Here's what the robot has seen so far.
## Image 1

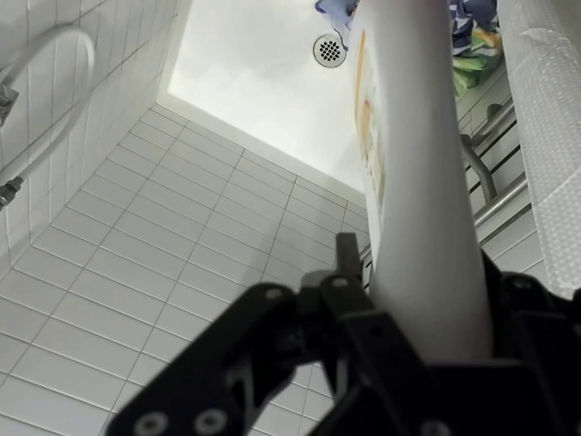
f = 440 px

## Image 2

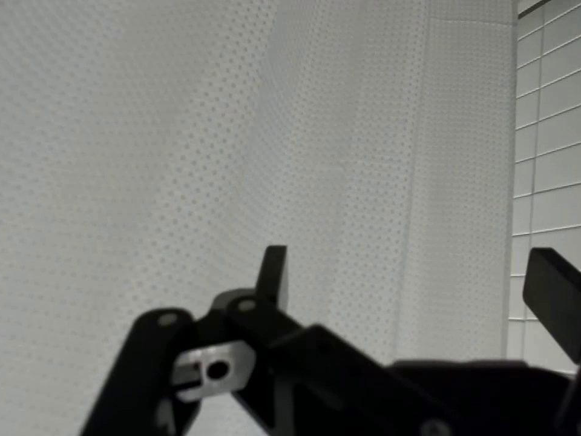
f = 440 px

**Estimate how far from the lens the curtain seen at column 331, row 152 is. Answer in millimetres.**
585 mm

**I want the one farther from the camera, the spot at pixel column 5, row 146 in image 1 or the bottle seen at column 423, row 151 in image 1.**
the spot at pixel column 5, row 146 in image 1

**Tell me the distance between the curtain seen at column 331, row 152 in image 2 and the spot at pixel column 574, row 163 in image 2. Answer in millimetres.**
456 mm

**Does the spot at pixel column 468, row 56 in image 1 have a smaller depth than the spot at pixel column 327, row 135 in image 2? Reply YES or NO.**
NO

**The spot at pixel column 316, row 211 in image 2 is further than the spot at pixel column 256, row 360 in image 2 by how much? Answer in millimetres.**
448 mm

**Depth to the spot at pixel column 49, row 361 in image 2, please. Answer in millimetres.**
407 mm

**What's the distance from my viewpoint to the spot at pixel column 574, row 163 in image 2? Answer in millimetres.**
727 mm

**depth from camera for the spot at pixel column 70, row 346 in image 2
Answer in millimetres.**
415 mm

